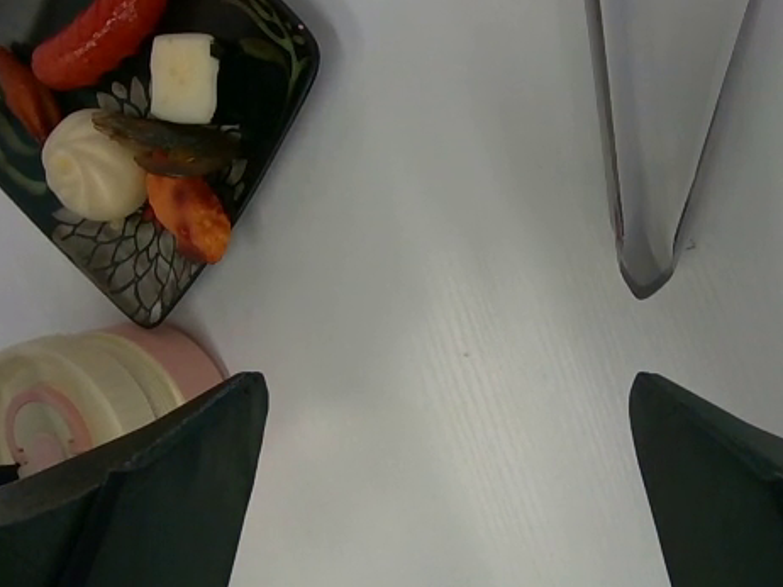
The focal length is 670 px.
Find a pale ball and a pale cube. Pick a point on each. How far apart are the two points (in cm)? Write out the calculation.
Pale ball: at (92, 165), depth ≈ 33.6 cm
Pale cube: at (183, 75), depth ≈ 31.7 cm
Gap across the image ≈ 6.7 cm
Depth gap = 33.6 - 31.7 = 1.9 cm
Distance = √(gap across the image² + depth gap²) = √(6.7² + 1.9²) = 7.0 cm
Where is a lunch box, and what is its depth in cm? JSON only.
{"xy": [77, 389], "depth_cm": 33.1}
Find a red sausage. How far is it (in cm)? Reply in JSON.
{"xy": [100, 27], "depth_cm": 32.5}
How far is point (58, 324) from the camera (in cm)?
42.4
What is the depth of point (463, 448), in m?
0.344
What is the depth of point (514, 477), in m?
0.338
